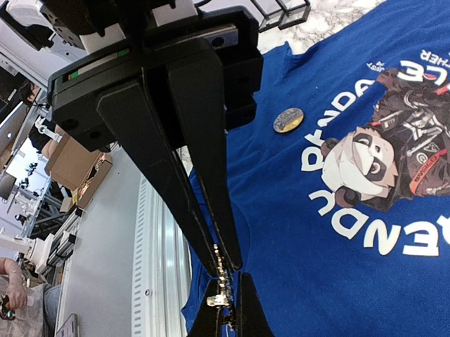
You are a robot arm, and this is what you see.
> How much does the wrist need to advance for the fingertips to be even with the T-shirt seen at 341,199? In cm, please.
10.5
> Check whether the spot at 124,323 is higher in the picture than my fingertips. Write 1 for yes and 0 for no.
0
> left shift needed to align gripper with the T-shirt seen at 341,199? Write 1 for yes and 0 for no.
0
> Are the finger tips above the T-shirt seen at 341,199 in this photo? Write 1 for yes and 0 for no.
0
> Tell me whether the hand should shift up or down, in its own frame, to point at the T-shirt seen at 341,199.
down
